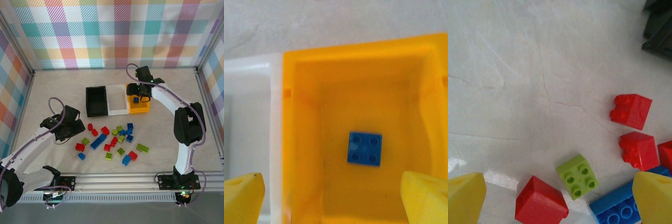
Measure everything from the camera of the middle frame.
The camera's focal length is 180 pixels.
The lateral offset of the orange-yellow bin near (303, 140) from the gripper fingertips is 0.02 meters left.
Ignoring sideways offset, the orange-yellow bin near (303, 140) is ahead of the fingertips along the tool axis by 0.06 meters.
